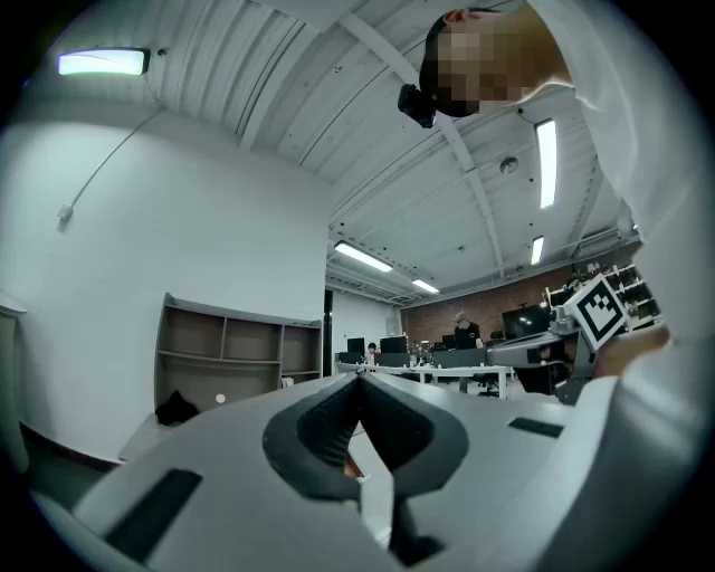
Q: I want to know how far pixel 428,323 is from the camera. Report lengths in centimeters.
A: Maybe 560.3 cm.
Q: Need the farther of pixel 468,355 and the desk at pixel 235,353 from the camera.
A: pixel 468,355
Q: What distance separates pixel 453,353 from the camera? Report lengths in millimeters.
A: Close to 2252 mm.
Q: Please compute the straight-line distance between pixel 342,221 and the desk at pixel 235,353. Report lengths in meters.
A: The distance is about 2.278 m.
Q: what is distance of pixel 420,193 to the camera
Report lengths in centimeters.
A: 201.8 cm from the camera.
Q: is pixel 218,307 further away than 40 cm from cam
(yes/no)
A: yes
